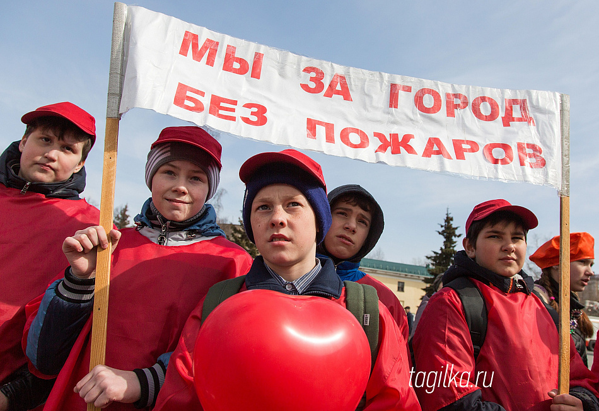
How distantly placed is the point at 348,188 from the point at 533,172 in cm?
140

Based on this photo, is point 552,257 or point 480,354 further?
point 552,257

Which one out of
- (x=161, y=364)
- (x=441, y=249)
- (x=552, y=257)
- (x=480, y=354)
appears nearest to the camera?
(x=161, y=364)

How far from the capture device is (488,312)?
2707 mm

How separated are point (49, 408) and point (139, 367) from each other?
440 mm

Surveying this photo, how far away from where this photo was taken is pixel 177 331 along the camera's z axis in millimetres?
2180

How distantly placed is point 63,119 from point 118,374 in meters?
1.86

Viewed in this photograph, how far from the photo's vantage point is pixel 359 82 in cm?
301

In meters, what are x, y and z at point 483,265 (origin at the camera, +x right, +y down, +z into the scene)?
(1.38, 0.45, 3.01)

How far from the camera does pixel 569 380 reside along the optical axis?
9.47ft

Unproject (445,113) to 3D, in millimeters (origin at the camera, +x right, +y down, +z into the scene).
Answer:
(1122, -705, 3080)

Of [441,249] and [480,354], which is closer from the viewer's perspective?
[480,354]

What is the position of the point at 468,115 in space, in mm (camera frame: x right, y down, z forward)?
(1311, -698, 3113)

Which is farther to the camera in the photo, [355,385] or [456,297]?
[456,297]

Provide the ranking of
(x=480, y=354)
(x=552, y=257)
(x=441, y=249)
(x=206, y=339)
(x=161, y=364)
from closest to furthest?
(x=206, y=339) < (x=161, y=364) < (x=480, y=354) < (x=552, y=257) < (x=441, y=249)

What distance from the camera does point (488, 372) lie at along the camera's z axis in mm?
2541

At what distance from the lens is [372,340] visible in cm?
182

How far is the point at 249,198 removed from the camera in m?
2.23

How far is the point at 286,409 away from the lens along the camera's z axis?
1133 mm

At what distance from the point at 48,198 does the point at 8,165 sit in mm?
383

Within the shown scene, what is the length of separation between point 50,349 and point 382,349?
1.71 metres

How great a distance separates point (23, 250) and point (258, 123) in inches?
67.2

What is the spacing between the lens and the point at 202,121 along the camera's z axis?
2.38 metres
